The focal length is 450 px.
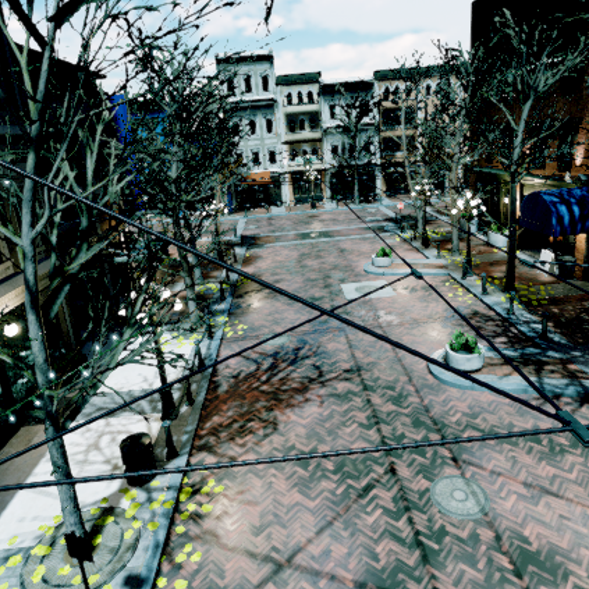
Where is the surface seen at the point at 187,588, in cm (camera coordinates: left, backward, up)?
(168, -753, -459)

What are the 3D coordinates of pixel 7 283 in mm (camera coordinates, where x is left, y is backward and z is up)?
(7052, -11072, 322)

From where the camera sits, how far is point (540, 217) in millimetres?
13923

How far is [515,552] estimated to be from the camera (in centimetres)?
755

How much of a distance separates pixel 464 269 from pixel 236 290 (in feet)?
33.8

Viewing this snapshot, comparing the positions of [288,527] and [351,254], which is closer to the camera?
[288,527]

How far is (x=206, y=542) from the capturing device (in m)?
8.29

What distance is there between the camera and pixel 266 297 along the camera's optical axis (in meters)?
19.8

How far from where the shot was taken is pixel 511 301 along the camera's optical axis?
50.5 feet

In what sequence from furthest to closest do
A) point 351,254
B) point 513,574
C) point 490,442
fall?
point 351,254 > point 490,442 > point 513,574

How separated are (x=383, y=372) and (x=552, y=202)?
7.37 meters

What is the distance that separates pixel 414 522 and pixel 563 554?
2.30 metres

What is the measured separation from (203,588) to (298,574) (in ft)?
4.92

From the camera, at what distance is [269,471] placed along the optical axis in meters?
9.76

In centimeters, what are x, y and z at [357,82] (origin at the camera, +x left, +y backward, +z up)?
(-584, -3957, 1972)

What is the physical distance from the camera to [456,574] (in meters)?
7.31

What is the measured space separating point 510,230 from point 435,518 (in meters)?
11.9

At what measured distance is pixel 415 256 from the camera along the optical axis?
2365cm

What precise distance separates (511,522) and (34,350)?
8.31 metres

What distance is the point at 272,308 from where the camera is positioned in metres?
18.5

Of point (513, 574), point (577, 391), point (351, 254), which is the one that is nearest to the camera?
point (513, 574)

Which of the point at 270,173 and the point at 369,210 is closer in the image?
the point at 369,210

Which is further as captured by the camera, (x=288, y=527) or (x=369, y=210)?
(x=369, y=210)
